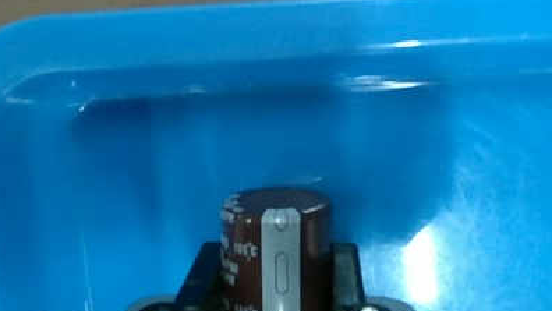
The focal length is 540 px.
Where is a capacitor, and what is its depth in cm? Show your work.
Pixel: (276, 229)
Edges: (223, 291), (331, 288)
Span in the image = sqrt((331 - 223)^2 + (291 - 288)^2) = 108 px
True span: about 2.7 cm
Depth = focal length * true span / span in the image = 540 * 2.7 / 108 = 13.5 cm
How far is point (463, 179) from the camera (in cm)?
15.8
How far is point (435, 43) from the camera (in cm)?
12.2
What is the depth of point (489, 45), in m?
0.12
